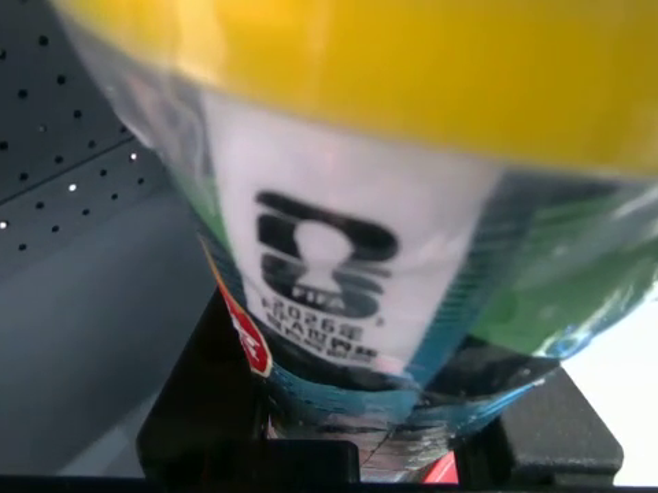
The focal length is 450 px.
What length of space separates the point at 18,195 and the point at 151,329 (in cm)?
12.8

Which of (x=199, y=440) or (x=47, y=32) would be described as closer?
(x=199, y=440)

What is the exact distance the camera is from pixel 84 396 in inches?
10.12

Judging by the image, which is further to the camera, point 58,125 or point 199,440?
point 58,125

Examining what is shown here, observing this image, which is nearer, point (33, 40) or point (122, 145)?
point (33, 40)

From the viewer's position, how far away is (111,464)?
23.2 centimetres

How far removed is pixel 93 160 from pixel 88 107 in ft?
0.130

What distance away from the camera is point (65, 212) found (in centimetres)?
32.2

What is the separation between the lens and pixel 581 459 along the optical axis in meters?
0.068

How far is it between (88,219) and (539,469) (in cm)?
35.3

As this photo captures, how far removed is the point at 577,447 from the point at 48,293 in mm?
329

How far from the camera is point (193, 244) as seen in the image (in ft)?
1.125

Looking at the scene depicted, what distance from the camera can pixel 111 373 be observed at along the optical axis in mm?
268

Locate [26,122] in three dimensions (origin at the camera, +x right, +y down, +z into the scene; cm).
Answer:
(-19.0, -7.8, 27.4)

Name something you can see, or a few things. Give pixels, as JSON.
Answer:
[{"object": "chip can", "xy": [342, 274]}]

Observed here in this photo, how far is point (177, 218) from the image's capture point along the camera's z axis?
36.0 cm

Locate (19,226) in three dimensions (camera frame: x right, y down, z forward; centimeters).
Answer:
(-21.3, -1.4, 29.9)

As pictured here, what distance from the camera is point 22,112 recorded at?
269mm
